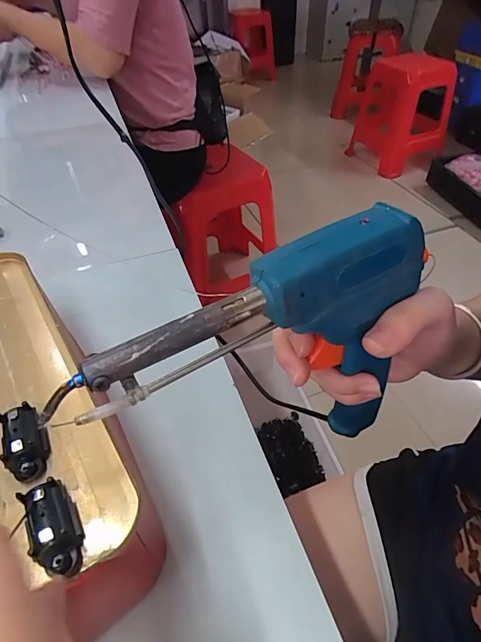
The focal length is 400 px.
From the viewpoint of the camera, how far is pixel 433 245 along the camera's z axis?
6.015ft

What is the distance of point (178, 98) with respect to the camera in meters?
0.928

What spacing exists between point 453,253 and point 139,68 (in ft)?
5.239

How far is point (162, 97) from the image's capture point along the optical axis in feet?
2.934

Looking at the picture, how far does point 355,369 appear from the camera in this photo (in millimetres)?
228

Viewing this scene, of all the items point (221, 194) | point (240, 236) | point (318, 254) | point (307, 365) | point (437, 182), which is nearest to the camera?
point (318, 254)

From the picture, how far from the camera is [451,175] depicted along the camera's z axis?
5.796 ft

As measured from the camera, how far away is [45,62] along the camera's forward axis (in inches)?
34.12

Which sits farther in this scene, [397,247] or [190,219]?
[190,219]

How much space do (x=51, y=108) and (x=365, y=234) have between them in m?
0.793

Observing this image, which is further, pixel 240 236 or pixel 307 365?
pixel 240 236

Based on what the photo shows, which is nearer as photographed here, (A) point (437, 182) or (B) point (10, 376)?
(B) point (10, 376)

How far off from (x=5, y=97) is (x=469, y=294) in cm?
196.2

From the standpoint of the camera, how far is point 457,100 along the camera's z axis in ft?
6.971

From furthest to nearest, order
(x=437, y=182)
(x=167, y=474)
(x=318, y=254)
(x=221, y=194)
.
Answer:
(x=437, y=182) > (x=221, y=194) > (x=167, y=474) > (x=318, y=254)

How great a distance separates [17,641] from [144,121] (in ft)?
3.234

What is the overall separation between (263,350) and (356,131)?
1.604 m

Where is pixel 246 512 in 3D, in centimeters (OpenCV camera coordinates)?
(0.4, 10.6, 22.3)

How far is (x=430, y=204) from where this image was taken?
5.914 feet

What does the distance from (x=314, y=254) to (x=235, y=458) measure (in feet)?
0.436

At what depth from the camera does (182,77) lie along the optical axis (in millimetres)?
923

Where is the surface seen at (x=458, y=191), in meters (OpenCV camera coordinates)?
(0.925, -0.548, 1.701)

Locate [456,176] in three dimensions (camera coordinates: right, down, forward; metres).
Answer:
(0.944, -0.629, 1.753)
